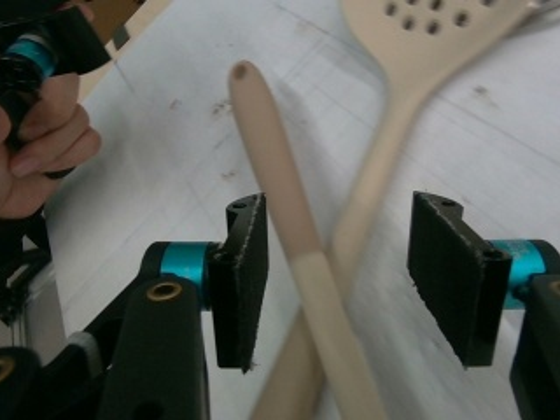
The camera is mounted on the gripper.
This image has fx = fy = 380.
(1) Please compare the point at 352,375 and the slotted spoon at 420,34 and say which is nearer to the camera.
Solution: The point at 352,375
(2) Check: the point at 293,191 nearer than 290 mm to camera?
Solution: Yep
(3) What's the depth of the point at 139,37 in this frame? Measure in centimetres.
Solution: About 36.3 cm
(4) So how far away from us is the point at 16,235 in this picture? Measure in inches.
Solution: About 11.4 in
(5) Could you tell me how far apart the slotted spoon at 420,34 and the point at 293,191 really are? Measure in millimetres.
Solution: About 101 mm
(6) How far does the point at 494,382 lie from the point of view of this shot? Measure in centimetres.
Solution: About 11.9 cm
